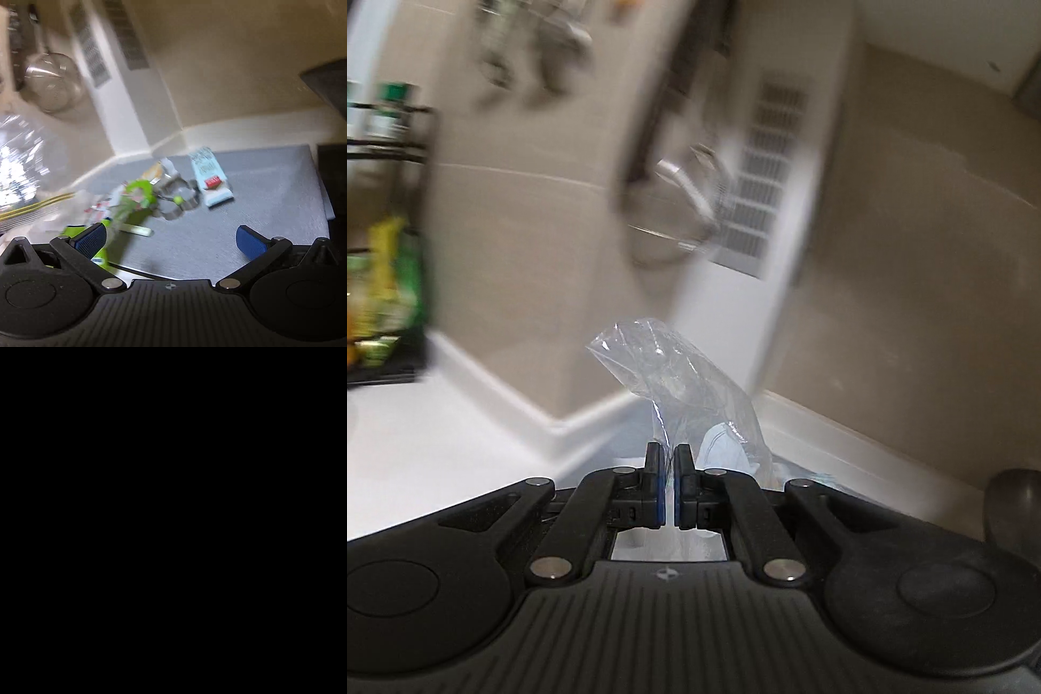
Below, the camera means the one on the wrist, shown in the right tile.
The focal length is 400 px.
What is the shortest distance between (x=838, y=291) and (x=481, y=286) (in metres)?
0.551

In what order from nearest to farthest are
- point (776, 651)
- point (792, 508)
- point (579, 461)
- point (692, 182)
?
point (776, 651) < point (792, 508) < point (692, 182) < point (579, 461)

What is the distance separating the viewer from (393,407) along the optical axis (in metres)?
0.439

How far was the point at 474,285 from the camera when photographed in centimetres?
48.0

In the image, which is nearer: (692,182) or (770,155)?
(692,182)

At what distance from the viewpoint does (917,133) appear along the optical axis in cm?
51.5

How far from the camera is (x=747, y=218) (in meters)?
0.528

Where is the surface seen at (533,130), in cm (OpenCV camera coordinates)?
(-17.9, -25.1, 38.1)

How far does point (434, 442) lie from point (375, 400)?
0.466ft

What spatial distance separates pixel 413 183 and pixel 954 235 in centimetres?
88.5

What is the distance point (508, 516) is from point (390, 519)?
37.1 centimetres

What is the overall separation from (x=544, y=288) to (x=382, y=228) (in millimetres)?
271

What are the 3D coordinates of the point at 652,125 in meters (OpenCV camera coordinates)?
(-0.037, -0.214, 0.340)

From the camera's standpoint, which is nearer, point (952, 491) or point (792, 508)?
point (792, 508)

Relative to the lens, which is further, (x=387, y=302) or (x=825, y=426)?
(x=825, y=426)

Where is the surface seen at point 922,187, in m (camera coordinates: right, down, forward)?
(0.377, -0.259, 0.533)

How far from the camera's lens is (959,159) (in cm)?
49.2

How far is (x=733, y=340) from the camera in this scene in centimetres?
57.9

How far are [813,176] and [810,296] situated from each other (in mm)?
232

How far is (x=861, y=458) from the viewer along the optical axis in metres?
0.648

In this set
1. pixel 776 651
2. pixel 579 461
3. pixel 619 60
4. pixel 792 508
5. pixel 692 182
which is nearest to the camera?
pixel 776 651

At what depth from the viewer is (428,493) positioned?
340 millimetres

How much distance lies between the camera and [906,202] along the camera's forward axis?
55.2 cm
